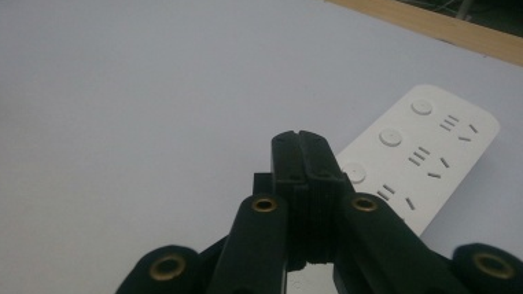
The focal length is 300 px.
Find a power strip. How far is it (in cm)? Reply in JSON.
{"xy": [407, 161], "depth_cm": 19.2}
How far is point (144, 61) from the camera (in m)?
0.324
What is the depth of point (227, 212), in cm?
20.9
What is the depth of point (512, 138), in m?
0.242
